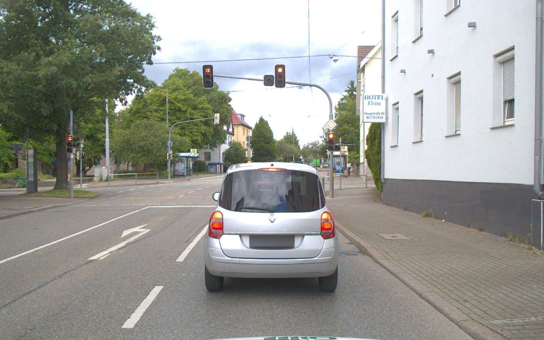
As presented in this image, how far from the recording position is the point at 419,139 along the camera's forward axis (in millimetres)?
13981

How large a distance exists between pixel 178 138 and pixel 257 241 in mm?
46377

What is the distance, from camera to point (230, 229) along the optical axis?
5284 millimetres

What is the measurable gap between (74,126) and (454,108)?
1854cm

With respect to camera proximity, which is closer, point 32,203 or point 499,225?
point 499,225

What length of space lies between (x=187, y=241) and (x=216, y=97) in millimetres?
59753

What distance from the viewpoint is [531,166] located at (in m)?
8.22

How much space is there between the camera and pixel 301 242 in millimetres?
5231

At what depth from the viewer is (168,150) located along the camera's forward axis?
46.8 metres

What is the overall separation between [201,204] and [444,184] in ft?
33.3

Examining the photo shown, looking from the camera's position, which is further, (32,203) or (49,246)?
(32,203)

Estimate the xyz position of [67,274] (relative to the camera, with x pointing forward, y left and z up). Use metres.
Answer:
(6.50, 2.98, -1.46)

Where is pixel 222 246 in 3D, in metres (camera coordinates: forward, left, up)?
(5.21, 0.61, -0.86)

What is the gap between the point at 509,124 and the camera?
8.87m

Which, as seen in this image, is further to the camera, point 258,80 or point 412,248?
point 258,80

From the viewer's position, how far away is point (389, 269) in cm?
684

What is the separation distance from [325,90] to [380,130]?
5.08 metres

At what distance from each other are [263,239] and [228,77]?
698 inches

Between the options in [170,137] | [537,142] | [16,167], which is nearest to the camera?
[537,142]

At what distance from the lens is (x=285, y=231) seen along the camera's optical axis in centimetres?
525

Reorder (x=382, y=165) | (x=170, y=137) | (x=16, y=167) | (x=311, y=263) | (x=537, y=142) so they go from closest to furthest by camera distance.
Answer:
(x=311, y=263) < (x=537, y=142) < (x=382, y=165) < (x=170, y=137) < (x=16, y=167)

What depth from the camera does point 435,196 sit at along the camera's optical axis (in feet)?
41.0

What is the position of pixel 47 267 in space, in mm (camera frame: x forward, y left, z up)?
(7052, 3528, -1470)
